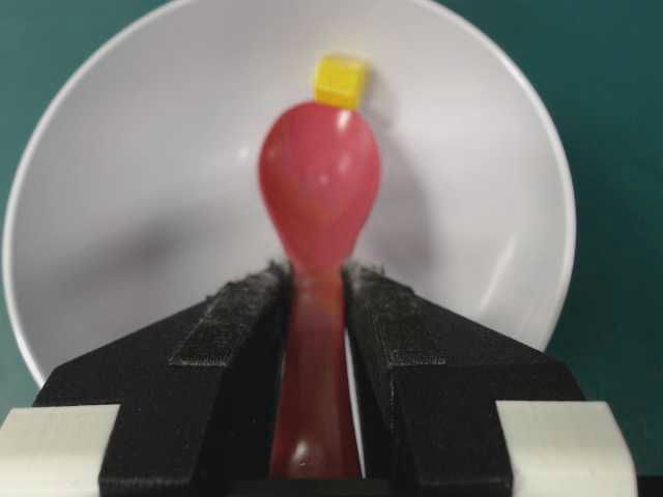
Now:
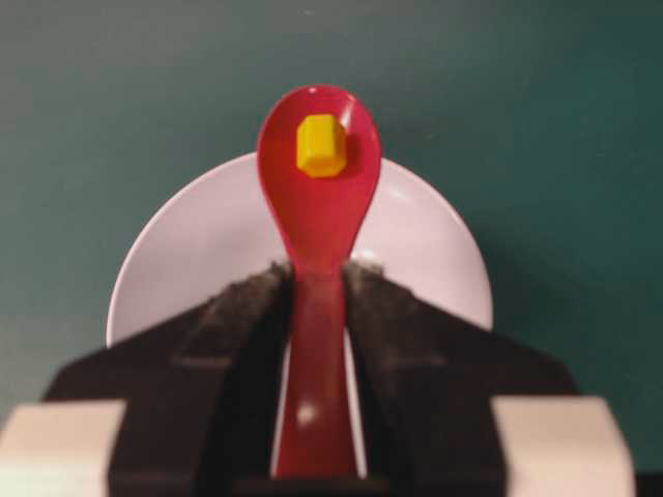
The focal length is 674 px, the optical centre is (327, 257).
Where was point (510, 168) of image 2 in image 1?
[559, 26]
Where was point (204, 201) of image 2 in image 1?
[143, 61]
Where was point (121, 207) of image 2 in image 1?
[44, 88]
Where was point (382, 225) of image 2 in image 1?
[398, 95]
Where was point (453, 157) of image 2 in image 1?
[482, 14]
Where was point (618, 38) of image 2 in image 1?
out of view
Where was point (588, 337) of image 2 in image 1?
out of view
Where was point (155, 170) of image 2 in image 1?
[88, 38]
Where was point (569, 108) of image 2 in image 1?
out of view
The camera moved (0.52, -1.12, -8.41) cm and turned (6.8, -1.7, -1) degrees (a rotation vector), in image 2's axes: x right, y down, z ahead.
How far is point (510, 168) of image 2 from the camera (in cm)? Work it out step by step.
Same point in image 1: (559, 26)
Lens distortion: small
Without the rotation = (559, 26) rotated by (-6.8, 1.7, 1) degrees = (577, 114)
Shift in x = 577 - 510 = 67 px
Pixels from centre = 577 - 327 = 250 px
Depth = (focal length * move right - pixels from centre * move ahead) / shift = (674 * 0.52 - 250 * (-8.41)) / 67 = (350.48 - (-2102.5)) / 67 = 2452.98 / 67 = 36.6 cm
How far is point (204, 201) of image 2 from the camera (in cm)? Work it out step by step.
Same point in image 1: (143, 61)
Lens distortion: small
Without the rotation = (143, 61) rotated by (-6.8, 1.7, 1) degrees = (172, 143)
Shift in y = 143 - 201 = -58 px
Pixels from centre = 143 - 257 = -114 px
Depth = (focal length * move down - pixels from centre * move ahead) / shift = (674 * (-1.12) - (-114) * (-8.41)) / (-58) = (-754.88 - 958.74) / (-58) = -1713.62 / (-58) = 29.5 cm
